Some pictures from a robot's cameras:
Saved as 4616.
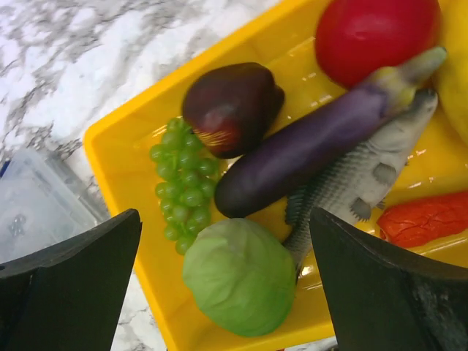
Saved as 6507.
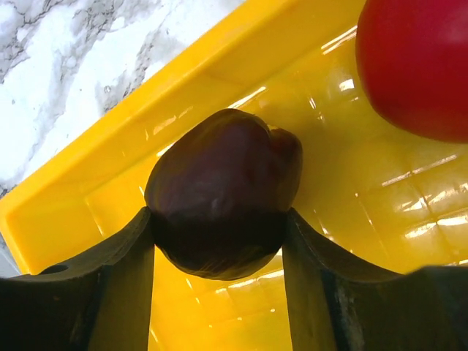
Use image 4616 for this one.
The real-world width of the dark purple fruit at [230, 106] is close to 7.5 centimeters.
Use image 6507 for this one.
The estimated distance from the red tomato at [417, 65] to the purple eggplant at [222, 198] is 7.6 centimeters.
